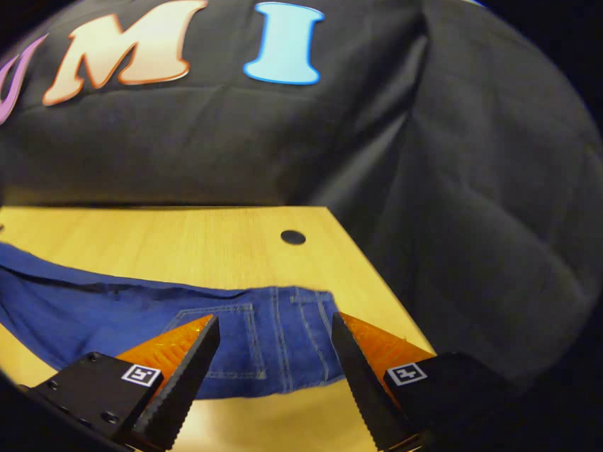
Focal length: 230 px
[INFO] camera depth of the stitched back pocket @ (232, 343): 23.6 centimetres
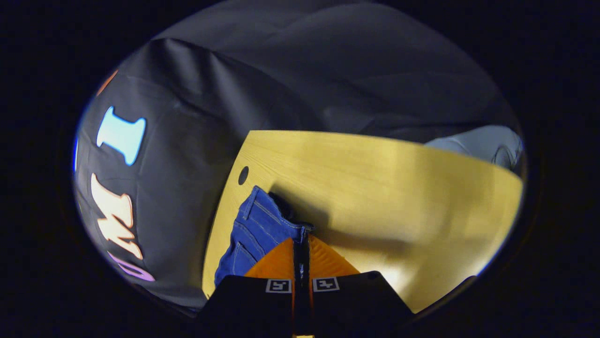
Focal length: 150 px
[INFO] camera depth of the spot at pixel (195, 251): 46.4 centimetres
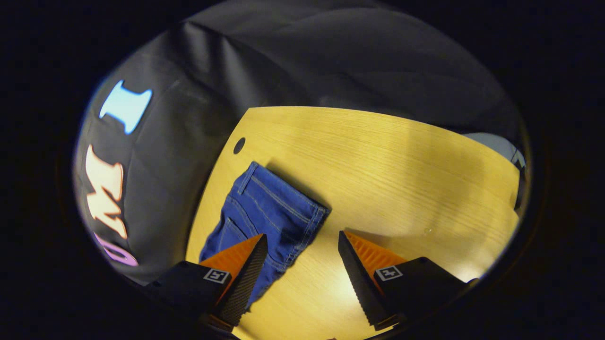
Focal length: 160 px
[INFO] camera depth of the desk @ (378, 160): 15.8 centimetres
